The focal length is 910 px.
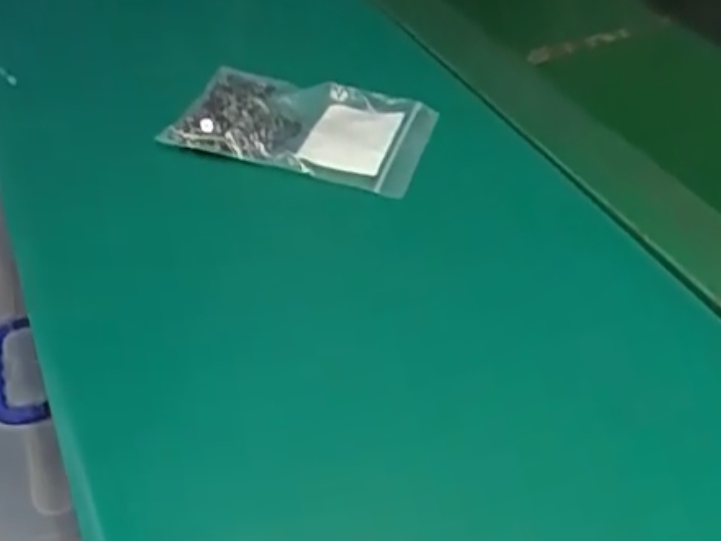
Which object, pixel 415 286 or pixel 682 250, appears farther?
pixel 415 286

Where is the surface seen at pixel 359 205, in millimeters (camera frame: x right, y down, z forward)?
(-1, -39, 549)

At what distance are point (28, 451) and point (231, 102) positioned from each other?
0.44 m

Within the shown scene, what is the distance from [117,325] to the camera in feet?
3.37

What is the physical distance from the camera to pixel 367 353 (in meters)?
0.72

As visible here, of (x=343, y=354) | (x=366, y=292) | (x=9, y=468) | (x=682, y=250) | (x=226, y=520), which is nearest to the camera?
(x=682, y=250)

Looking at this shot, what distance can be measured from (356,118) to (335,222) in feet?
0.22

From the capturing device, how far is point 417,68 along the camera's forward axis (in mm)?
651

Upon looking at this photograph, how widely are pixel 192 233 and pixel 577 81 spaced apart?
1.388ft

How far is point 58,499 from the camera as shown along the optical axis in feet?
2.54

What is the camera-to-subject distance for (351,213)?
56.6 centimetres

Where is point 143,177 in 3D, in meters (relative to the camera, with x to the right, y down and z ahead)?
(-0.210, -0.090, 0.879)

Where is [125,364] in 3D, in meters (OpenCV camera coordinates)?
(-0.272, 0.109, 1.048)

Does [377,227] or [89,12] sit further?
[89,12]

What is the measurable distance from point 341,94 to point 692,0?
0.67 meters

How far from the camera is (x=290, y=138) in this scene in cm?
55.2

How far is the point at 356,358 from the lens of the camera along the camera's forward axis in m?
0.72

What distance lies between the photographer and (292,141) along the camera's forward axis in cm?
55.2

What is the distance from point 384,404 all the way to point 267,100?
0.28m

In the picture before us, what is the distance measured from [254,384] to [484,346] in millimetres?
210

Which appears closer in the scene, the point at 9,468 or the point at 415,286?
the point at 415,286

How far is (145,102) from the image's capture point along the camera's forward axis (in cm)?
83.8

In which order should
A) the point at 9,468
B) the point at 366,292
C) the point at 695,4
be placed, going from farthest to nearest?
1. the point at 695,4
2. the point at 9,468
3. the point at 366,292
